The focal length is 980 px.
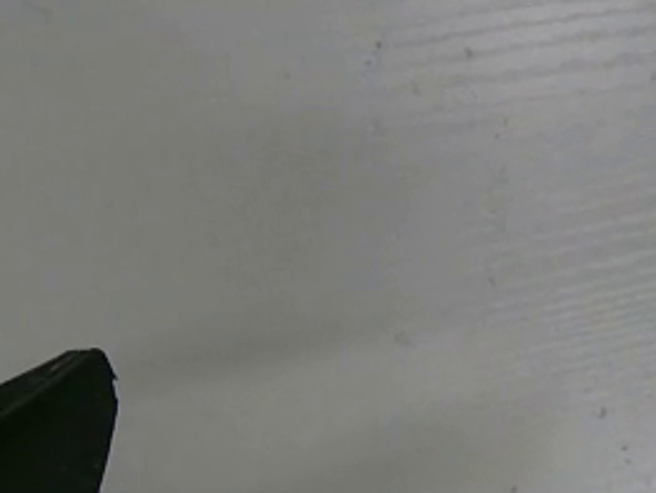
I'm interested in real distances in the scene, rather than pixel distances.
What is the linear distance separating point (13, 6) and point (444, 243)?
0.370ft

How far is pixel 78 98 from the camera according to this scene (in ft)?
0.762

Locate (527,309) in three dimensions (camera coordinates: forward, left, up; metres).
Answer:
(0.229, -0.047, -0.015)

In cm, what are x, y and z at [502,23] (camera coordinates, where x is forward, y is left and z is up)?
(22.6, -4.1, 5.2)

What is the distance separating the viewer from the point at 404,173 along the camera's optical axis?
0.751ft

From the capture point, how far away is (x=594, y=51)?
0.740 feet

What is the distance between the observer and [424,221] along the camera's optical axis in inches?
9.02

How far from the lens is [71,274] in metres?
0.234

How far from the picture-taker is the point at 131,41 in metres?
0.231

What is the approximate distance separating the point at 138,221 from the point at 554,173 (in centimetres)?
9.7

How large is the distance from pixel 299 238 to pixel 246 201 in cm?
1.5

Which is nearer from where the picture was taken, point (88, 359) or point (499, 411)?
point (88, 359)

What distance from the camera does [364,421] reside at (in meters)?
0.232

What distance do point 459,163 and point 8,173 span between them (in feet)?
0.341

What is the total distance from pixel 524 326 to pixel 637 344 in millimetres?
28

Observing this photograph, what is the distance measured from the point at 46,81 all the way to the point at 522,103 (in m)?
0.110

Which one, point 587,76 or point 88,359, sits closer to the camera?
point 88,359

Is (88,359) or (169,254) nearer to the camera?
(88,359)

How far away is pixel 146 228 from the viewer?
233 millimetres

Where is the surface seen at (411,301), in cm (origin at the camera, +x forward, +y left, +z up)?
(23.0, -2.0, -1.3)

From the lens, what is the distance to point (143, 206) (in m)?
0.232
